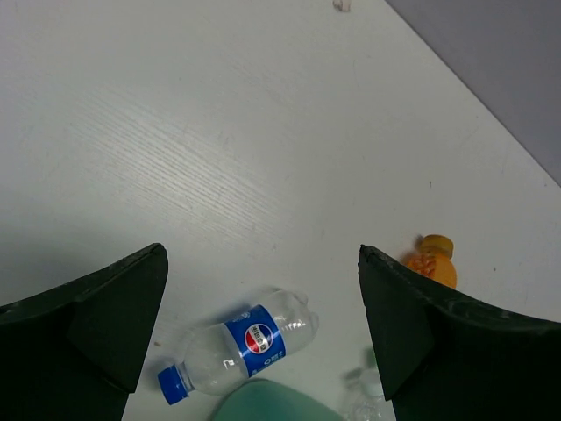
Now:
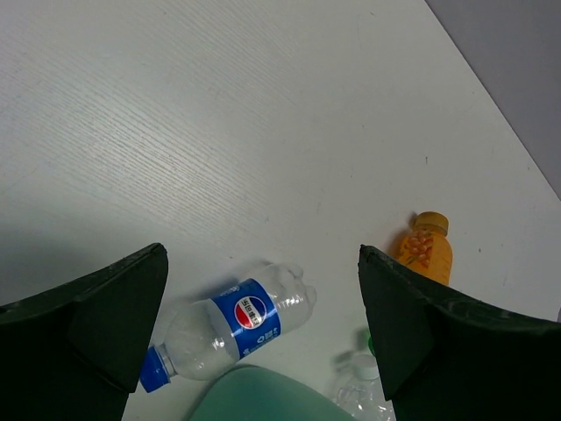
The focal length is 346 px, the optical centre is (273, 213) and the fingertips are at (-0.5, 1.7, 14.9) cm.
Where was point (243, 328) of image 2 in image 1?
[251, 352]
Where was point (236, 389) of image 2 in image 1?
[248, 404]
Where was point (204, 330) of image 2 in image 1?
[219, 349]
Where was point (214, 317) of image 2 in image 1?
[228, 338]
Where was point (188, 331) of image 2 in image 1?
[204, 351]
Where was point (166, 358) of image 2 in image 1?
[185, 375]
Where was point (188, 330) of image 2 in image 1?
[205, 349]
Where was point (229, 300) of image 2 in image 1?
[240, 326]
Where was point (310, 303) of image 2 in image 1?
[314, 328]
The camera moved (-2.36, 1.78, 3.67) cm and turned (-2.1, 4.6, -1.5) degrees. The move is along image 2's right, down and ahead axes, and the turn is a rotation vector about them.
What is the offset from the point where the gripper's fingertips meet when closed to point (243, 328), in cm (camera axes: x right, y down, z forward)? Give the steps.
Match in image 1: (251, 352)
Lens distortion: small
Corrected for the turn = (251, 352) rotated by (2.1, -4.6, 1.5) degrees = (220, 338)
Shift in x = 220 − 243 = -23 px
Pixels from centre = 220 − 273 = -53 px
Depth = (focal length × move right − pixels from centre × move ahead) ÷ shift = (346 × (-2.36) − (-53) × 3.67) ÷ (-23) = (-816.56 − (-194.51)) ÷ (-23) = -622.05 ÷ (-23) = 27.0 cm
Right of the camera = (x − centre x) × depth ÷ focal length = (243 − 273) × 27.0 ÷ 346 = -2.3 cm
Down from the camera = (y − centre y) × depth ÷ focal length = (328 − 213) × 27.0 ÷ 346 = 9.0 cm
From the fingertips = (right, down, depth) − fingertips = (-2.3, 9.0, 27.0) − (-0.5, 1.7, 14.9) = (-1.8, 7.3, 12.1) cm
Is that point where the fingertips would close? no
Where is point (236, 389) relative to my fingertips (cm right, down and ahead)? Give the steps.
Match in image 1: (248, 404)
Lens distortion: small
Corrected for the turn = (248, 404) rotated by (2.1, -4.6, 1.5) degrees = (216, 388)
Shift in x = 216 − 236 = -20 px
Pixels from centre = 216 − 273 = -57 px
Depth = (focal length × move right − pixels from centre × move ahead) ÷ shift = (346 × (-2.36) − (-57) × 3.67) ÷ (-20) = (-816.56 − (-209.19)) ÷ (-20) = -607.37 ÷ (-20) = 30.4 cm
Right of the camera = (x − centre x) × depth ÷ focal length = (236 − 273) × 30.4 ÷ 346 = -3.3 cm
Down from the camera = (y − centre y) × depth ÷ focal length = (389 − 213) × 30.4 ÷ 346 = 15.5 cm
From the fingertips = (right, down, depth) − fingertips = (-3.3, 15.5, 30.4) − (-0.5, 1.7, 14.9) = (-2.8, 13.8, 15.5) cm
Is that point where the fingertips would close? no
